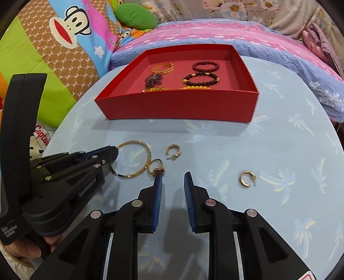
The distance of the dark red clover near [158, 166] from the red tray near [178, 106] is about 8 cm.
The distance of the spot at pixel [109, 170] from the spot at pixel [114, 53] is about 54 cm.
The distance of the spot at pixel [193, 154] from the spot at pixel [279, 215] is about 12 cm.
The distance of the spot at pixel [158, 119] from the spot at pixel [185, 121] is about 4 cm.
